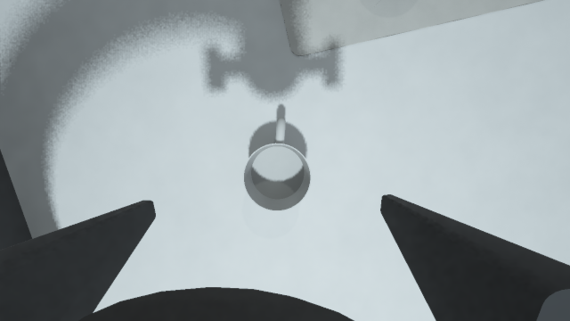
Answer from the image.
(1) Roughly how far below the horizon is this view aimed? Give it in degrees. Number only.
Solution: 87
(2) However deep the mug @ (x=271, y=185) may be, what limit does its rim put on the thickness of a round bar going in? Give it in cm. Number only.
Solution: 7.0
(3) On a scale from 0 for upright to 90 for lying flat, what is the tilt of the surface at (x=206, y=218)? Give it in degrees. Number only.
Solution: 90
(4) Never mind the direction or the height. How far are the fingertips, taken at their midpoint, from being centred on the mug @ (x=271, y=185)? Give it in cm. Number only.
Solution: 0.4
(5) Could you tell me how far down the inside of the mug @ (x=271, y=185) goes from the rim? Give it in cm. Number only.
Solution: 5.5
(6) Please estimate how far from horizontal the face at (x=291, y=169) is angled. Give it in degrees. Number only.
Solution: 0
